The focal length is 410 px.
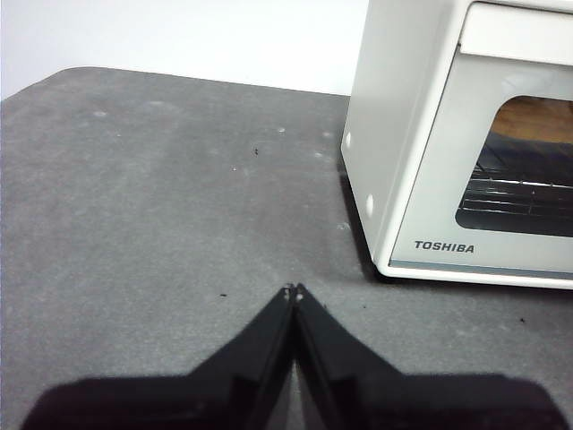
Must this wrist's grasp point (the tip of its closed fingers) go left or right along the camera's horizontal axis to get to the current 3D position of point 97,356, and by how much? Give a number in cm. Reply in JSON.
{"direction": "left", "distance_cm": 11.4}

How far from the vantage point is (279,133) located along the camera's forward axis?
0.542 m

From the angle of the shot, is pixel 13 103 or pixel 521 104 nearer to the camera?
pixel 521 104

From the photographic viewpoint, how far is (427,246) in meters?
0.272

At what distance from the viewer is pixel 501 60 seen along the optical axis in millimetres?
202

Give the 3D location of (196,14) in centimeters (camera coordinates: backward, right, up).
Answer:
(-65.2, -15.4, 32.0)

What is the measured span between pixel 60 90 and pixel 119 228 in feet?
1.221

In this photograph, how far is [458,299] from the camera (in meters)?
0.307

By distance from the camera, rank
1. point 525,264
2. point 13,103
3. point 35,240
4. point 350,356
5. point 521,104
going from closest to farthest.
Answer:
point 350,356 < point 521,104 < point 525,264 < point 35,240 < point 13,103

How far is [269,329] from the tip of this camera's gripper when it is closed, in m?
0.027

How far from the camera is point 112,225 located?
33.7 cm

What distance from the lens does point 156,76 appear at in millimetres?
688

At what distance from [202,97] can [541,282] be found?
517 mm

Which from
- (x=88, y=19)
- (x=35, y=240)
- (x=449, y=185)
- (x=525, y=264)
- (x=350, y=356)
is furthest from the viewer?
(x=88, y=19)

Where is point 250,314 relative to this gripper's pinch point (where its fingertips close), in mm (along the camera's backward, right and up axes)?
(-149, -30, -37)

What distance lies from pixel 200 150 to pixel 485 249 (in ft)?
1.060

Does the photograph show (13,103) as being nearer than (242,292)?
No

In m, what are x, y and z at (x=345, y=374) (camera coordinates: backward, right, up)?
(-0.077, 0.010, -0.030)

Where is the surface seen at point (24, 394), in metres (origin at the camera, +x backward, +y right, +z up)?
(-0.212, -0.140, -0.093)

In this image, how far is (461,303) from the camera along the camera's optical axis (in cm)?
30.4

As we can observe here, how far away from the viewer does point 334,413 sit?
0.069 meters

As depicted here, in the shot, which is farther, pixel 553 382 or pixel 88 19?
pixel 88 19

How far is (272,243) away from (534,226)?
189mm

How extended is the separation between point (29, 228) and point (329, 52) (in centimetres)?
53.1

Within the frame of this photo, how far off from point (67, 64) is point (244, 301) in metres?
0.628

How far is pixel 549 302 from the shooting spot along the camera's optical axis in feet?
1.035

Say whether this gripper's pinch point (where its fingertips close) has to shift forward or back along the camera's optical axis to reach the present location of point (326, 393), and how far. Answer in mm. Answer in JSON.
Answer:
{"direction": "back", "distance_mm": 48}
